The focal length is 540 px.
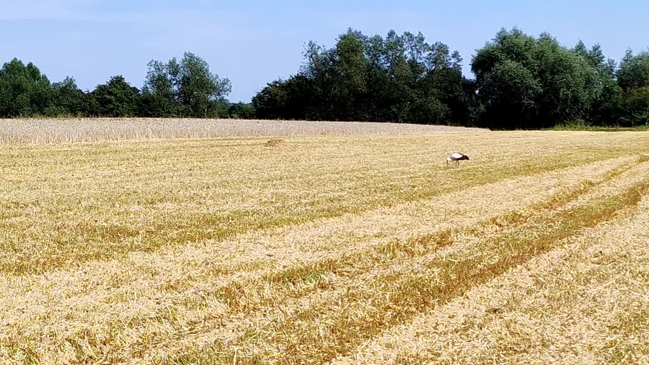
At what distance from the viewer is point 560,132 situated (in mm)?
50122

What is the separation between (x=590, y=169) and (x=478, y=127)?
59.3 metres

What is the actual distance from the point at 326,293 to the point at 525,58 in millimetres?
71387

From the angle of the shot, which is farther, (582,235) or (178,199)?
(178,199)

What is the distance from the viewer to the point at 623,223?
29.5 ft

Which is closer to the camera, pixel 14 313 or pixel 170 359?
pixel 170 359

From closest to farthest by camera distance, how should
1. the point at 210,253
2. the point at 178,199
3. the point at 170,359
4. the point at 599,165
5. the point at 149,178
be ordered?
1. the point at 170,359
2. the point at 210,253
3. the point at 178,199
4. the point at 149,178
5. the point at 599,165

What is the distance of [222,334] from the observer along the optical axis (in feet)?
14.9

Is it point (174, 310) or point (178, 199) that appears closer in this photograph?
point (174, 310)

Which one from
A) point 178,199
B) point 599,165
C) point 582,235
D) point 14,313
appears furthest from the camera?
point 599,165

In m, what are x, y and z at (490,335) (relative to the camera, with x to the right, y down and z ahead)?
(1.42, 1.31, 4.55)

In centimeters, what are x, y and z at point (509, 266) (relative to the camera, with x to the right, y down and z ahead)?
(223, 102, 644)

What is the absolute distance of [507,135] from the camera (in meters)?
44.4

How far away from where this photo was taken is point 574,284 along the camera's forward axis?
5849 millimetres

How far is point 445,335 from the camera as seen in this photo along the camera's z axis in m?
4.55

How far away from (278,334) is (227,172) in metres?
11.1

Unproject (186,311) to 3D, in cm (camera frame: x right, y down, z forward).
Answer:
(-128, 120, 496)

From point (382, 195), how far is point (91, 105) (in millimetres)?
74418

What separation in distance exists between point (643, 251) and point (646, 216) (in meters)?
2.81

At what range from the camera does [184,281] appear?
5.77m

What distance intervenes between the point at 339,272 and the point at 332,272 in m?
0.08

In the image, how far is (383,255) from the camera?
6892mm

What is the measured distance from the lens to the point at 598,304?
5.24 metres
